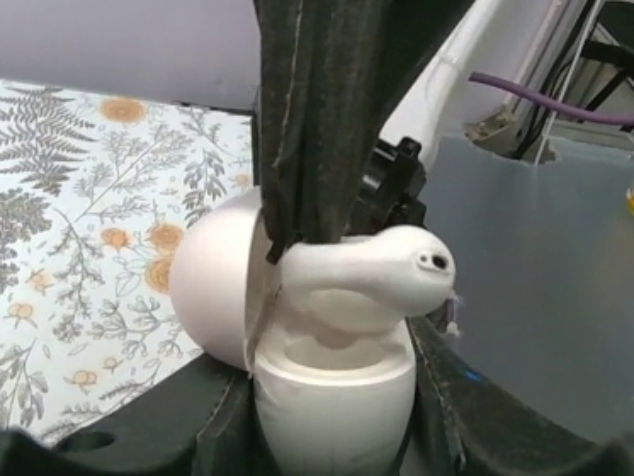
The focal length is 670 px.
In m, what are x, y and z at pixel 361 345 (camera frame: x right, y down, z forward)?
(0.006, 0.015, 0.096)

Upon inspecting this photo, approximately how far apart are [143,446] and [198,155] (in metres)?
0.559

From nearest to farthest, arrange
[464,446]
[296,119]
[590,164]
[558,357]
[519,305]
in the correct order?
[464,446] → [296,119] → [558,357] → [519,305] → [590,164]

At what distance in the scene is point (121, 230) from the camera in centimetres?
52.5

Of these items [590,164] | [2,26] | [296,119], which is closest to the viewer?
[296,119]

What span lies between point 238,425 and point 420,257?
0.105 feet

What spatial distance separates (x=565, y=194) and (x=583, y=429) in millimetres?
314

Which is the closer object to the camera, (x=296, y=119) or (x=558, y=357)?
(x=296, y=119)

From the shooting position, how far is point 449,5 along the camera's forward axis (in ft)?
0.433

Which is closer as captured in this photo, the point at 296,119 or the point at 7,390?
the point at 296,119

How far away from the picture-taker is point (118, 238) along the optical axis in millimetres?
517

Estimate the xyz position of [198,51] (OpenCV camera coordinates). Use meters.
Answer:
(-0.121, -0.189, 0.682)

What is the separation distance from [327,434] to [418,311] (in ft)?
0.068

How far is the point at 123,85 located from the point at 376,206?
0.395 m

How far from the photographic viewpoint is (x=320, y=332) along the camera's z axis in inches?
3.78

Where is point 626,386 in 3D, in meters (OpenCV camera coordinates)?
(0.252, 0.121, 0.530)

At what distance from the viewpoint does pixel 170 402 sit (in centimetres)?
9.0

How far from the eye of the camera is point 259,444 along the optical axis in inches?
3.98

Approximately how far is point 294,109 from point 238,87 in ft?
2.111

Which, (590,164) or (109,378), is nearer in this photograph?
(109,378)

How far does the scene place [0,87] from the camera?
62.4cm

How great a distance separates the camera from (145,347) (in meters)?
0.451

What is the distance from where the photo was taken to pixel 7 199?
520 millimetres
